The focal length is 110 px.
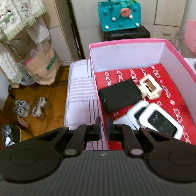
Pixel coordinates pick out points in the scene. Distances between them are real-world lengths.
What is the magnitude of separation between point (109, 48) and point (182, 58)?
17.9 cm

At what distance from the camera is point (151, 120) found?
0.665 ft

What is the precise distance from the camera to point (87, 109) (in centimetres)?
27.5

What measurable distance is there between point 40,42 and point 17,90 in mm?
800

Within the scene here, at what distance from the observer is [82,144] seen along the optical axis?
0.072m

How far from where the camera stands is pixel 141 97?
24.5cm

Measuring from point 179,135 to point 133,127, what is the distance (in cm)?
10.4

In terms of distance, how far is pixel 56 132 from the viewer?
8.4cm

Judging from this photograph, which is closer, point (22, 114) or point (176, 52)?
point (176, 52)

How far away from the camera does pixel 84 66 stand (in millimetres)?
354

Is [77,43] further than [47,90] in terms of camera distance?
No

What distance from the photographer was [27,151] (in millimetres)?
55

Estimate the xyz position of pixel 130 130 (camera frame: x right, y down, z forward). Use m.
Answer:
(0.027, 0.028, 0.088)

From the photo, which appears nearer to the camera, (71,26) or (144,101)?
(144,101)

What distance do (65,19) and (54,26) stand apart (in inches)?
5.12

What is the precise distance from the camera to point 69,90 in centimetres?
31.4

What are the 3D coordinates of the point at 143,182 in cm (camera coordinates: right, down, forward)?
(2.0, 4.0, 3.8)
